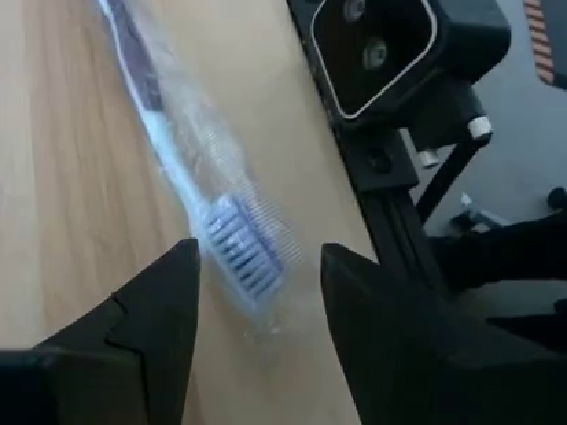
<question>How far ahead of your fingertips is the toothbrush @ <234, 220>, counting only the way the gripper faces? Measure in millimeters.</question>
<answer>17 millimeters</answer>
